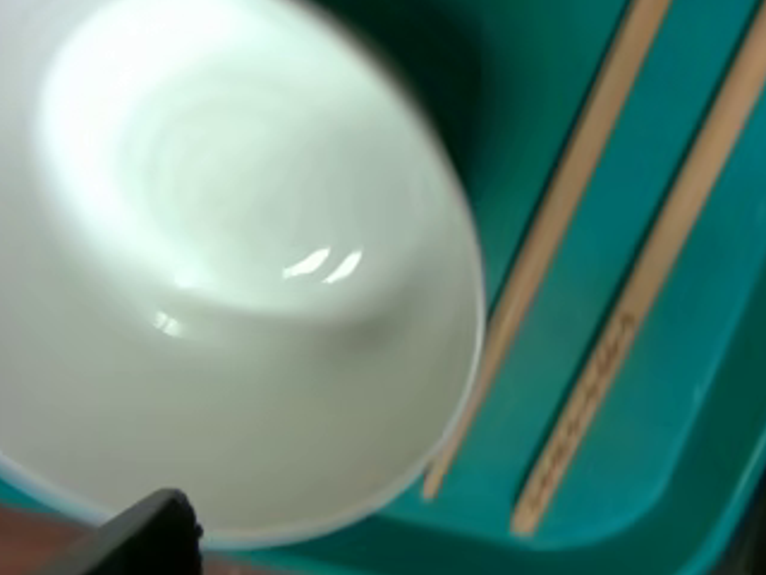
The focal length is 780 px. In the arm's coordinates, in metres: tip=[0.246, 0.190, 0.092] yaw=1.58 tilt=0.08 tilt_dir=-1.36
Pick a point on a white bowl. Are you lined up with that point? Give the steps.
White bowl: at (154, 216)
Going straight down, the gripper lands at: (509, 228)
Offset right in the picture ≈ -0.081 m
Offset up in the picture ≈ 0.002 m
Picture right, in the arm's axes = (cos(yaw), sin(yaw)) = (cos(1.58), sin(1.58)) = (-0.009, 1.000)
Picture up, in the arm's axes = (-sin(yaw), cos(yaw)) = (-1.000, -0.009)
Move = offset right × picture right + offset up × picture up = -0.081 × (-0.009, 1.000) + 0.002 × (-1.000, -0.009) = (-0.001, -0.081) m
Goal = tip + move = (0.246, 0.190) + (-0.001, -0.081) = (0.245, 0.109) m
Distance to move = √((-0.001)² + (-0.081)²) = 0.081 m
Lined up (within 0.02 m)? 0.081 ≥ 0.02, so no
